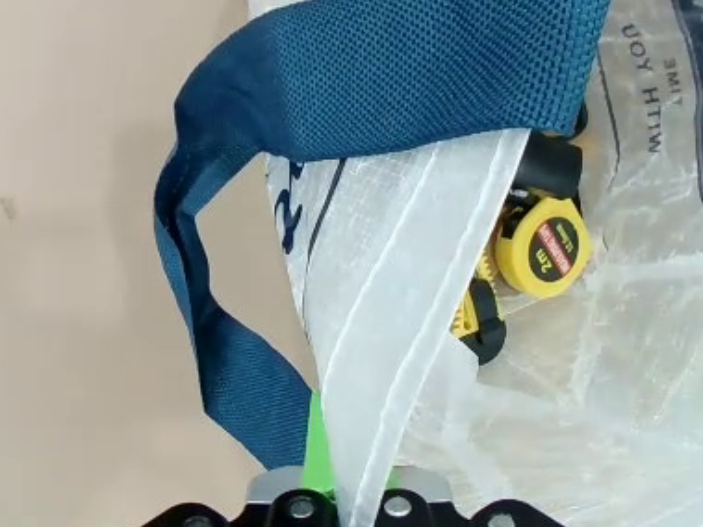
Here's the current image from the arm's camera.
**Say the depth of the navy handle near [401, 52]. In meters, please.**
~0.104 meters.

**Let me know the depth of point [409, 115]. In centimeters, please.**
~10.6 centimeters.

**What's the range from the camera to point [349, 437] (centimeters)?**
~10.6 centimeters.

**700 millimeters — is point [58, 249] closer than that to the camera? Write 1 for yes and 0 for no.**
1

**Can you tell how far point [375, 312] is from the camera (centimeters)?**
~10.9 centimeters.

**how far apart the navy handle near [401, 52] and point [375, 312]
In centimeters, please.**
~4.3 centimeters.

